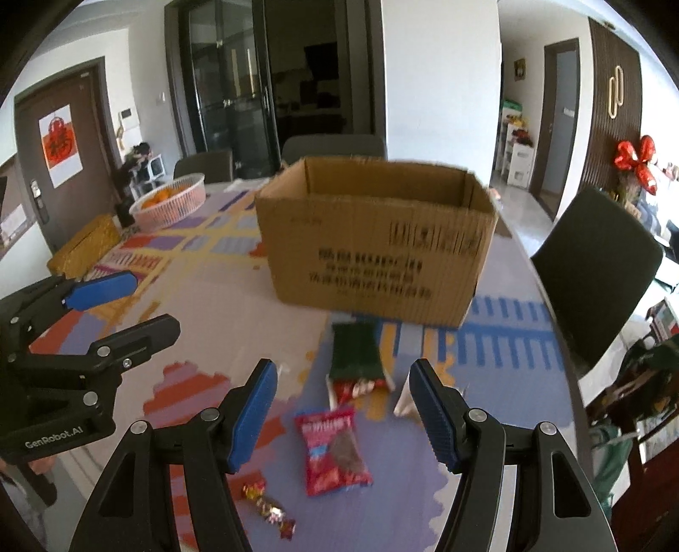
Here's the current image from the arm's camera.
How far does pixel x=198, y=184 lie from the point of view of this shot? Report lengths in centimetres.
59.4
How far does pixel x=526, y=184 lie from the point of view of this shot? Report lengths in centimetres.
263.7
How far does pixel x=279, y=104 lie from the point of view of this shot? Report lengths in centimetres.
297.7
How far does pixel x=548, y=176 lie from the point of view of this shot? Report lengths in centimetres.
233.3
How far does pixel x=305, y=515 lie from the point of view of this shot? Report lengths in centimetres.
15.6
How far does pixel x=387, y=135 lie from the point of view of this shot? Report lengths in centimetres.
119.8
